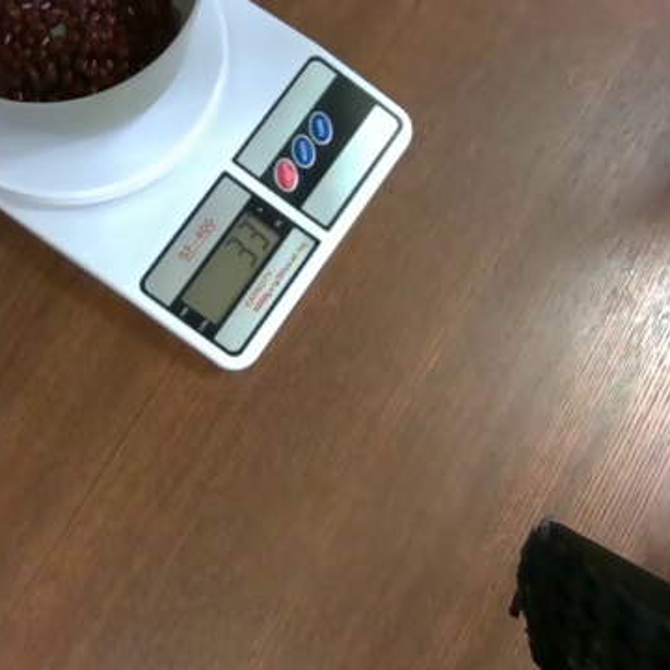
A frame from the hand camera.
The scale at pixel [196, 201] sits 20.9 centimetres from the gripper's fingertips.
